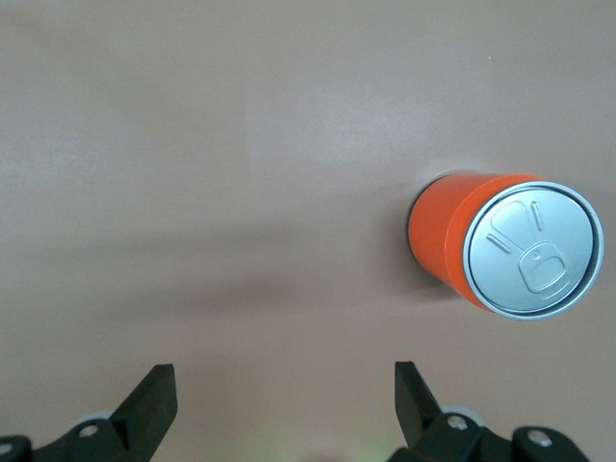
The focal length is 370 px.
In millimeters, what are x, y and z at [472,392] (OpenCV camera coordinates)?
(297, 294, 680)

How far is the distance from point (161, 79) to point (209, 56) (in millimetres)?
85

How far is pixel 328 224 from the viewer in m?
0.626

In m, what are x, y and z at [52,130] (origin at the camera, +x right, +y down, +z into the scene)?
(-0.417, -0.165, 0.596)

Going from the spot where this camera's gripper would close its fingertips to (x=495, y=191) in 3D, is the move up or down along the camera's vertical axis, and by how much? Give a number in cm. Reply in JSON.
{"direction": "up", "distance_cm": 10.8}

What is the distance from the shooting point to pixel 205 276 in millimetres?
639

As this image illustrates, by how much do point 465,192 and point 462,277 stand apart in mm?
108

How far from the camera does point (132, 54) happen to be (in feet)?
1.897

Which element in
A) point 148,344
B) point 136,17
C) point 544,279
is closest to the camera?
point 544,279

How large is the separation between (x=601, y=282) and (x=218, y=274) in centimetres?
66.6

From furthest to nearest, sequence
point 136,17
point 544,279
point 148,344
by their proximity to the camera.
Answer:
point 148,344
point 136,17
point 544,279

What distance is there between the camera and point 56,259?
0.632m

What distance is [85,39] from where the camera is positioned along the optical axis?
57.4cm

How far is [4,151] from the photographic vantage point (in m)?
0.601

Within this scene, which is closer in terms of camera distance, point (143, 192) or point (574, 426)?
point (143, 192)

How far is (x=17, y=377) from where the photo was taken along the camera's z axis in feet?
2.190

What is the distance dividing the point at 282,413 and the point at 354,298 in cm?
25.6

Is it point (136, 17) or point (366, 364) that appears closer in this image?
point (136, 17)

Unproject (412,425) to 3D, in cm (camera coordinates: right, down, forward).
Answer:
(3.4, 6.5, 12.4)

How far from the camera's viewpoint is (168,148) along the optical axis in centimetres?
60.3

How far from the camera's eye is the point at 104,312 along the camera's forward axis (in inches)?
25.51

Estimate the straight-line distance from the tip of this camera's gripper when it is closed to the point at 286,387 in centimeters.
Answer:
55.9

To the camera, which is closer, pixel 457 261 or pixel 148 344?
pixel 457 261

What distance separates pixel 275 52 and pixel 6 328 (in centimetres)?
66.5

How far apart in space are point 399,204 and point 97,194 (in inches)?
19.79

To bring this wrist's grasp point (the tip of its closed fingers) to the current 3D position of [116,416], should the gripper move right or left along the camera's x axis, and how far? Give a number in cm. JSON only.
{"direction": "left", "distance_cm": 5.4}

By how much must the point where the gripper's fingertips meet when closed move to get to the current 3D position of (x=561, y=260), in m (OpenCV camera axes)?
(0.304, -0.027, 0.267)
